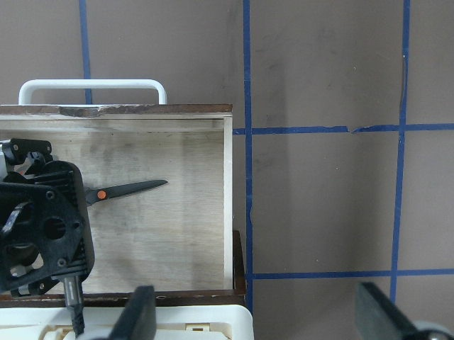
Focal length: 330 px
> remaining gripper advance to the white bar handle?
22.1 centimeters
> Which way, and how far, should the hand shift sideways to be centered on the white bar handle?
23.3 centimeters to the left
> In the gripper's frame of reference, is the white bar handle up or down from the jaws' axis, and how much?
13.4 centimeters up
